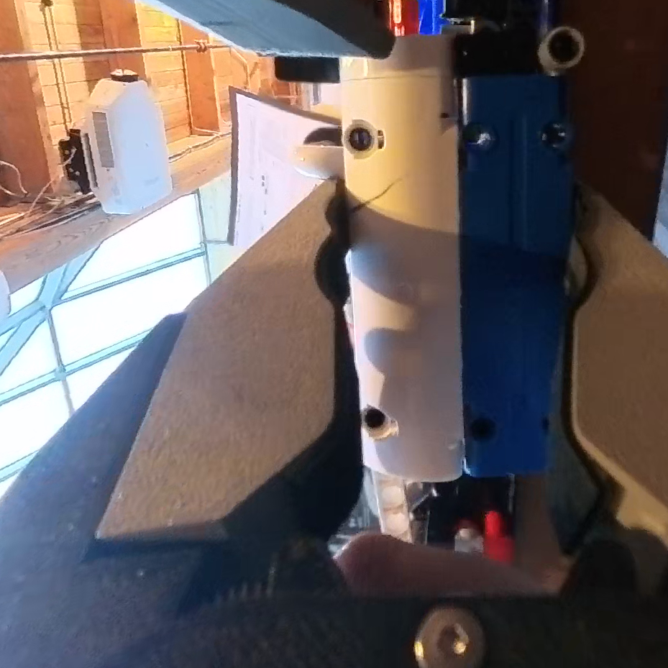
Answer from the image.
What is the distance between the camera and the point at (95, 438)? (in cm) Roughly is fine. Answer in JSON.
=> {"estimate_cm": 8}
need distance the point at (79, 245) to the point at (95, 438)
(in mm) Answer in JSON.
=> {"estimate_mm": 3927}
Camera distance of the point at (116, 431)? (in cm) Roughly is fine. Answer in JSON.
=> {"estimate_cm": 8}
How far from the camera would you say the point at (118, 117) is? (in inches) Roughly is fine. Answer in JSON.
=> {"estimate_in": 134}
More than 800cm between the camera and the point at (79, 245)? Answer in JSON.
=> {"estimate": false}
